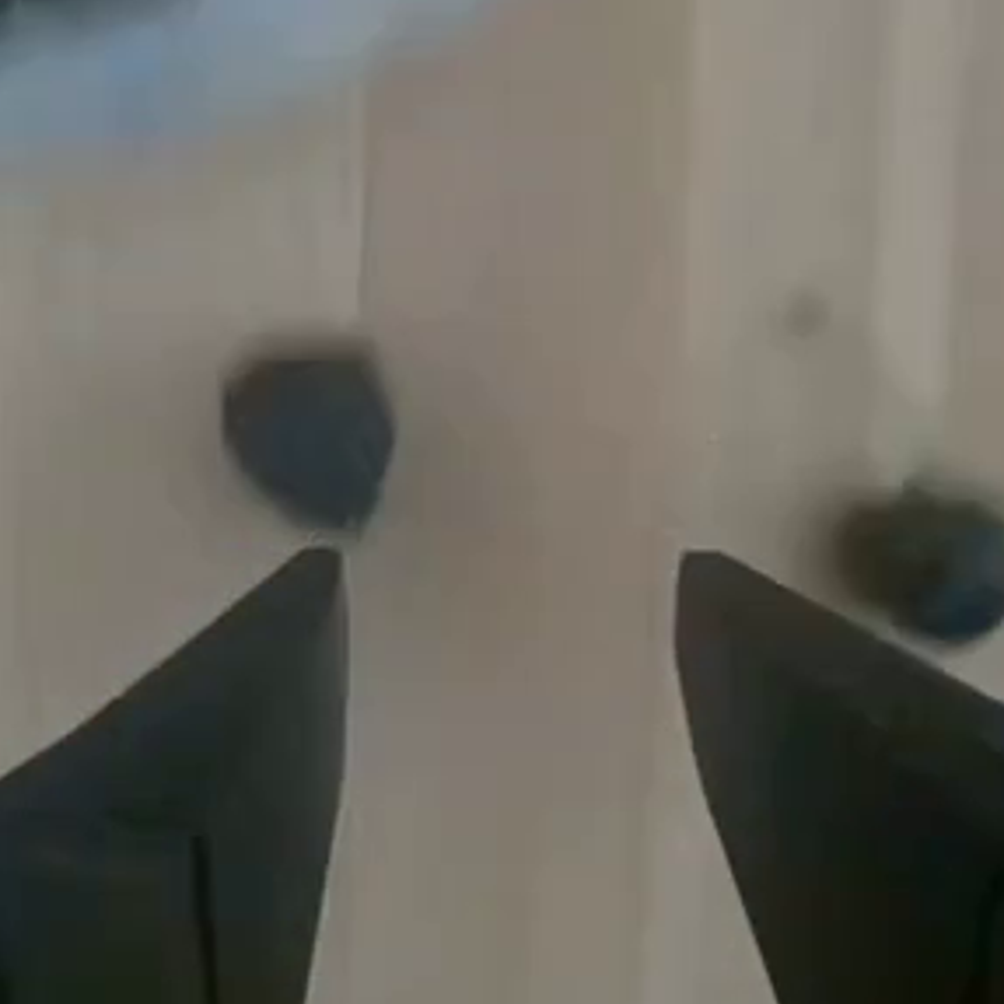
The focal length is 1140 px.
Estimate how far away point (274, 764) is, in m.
0.08
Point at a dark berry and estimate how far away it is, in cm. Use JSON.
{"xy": [302, 400], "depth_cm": 15.7}
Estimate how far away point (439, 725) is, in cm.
17.6
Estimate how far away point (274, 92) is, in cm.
16.7
